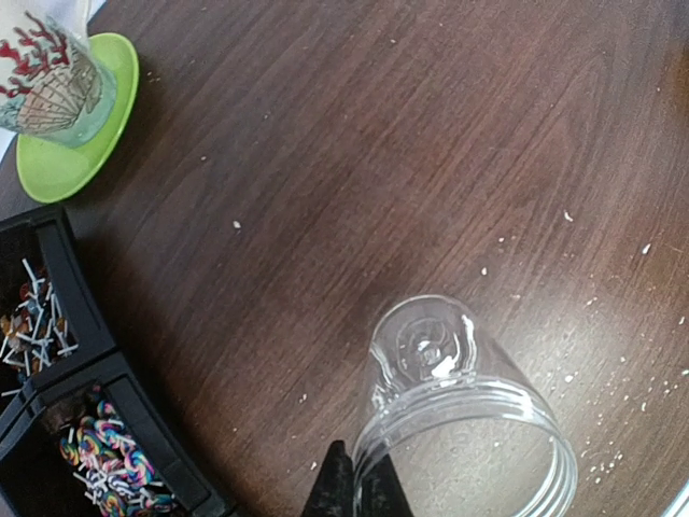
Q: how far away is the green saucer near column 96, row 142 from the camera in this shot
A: Maybe 223 millimeters.
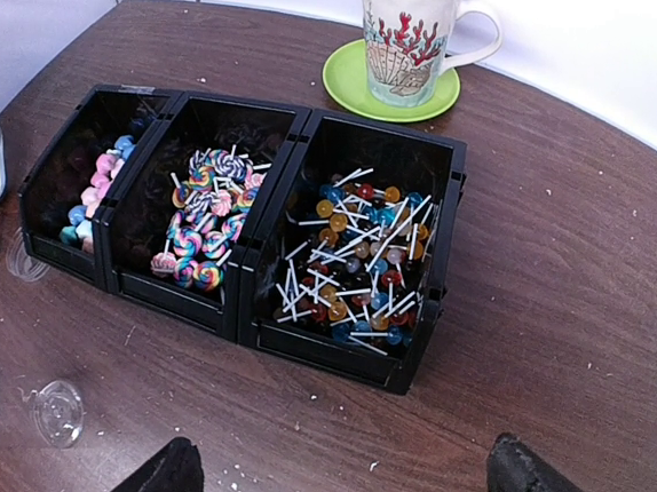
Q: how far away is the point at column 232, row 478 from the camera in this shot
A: Maybe 241 millimeters.
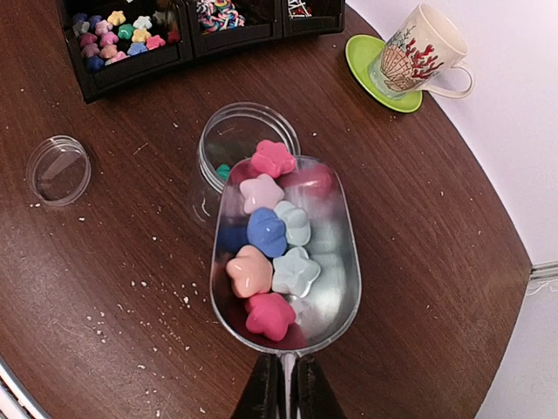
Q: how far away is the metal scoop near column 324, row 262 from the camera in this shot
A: Maybe 127 millimeters.
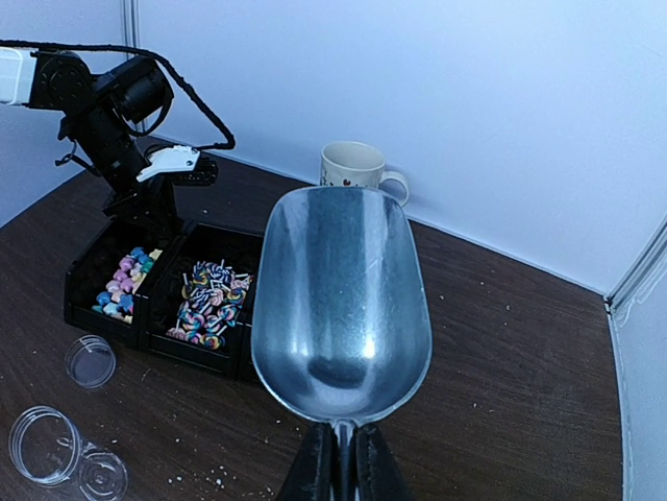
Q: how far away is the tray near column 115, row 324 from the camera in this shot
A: Maybe 346 millimeters.
